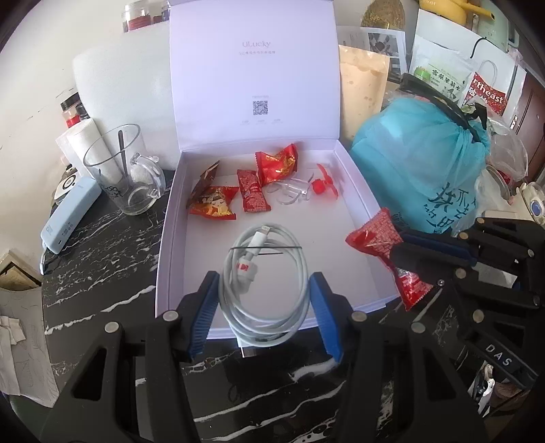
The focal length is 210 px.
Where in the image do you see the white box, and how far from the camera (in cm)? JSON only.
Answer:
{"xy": [358, 191], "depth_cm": 24.3}

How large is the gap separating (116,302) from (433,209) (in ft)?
1.265

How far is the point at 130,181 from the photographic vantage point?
218 mm

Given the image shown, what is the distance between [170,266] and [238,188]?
140 mm

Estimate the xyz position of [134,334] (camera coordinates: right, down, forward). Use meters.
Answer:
(-0.052, 0.046, 0.062)

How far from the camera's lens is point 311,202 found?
277 millimetres

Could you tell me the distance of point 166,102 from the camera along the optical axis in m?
0.227

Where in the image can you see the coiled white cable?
[262,290]

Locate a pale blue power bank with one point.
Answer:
[68, 218]

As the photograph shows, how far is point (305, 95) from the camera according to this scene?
0.239m

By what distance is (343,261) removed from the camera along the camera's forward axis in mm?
228

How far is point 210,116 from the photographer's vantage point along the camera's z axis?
240mm

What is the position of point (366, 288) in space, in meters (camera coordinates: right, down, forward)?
(0.113, 0.078, 0.209)

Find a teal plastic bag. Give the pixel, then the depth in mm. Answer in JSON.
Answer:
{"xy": [419, 160], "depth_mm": 167}

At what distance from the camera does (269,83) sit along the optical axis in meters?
0.227

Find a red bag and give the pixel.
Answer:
(487, 94)

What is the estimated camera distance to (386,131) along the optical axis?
19.3 cm

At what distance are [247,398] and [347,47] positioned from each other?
0.431 m

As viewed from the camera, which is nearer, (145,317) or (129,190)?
(145,317)

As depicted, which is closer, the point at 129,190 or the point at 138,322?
the point at 138,322

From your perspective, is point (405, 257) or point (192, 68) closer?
point (405, 257)

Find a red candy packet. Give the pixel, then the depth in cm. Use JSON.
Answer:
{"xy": [378, 235], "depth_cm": 12.1}

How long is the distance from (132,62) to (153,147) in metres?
0.140
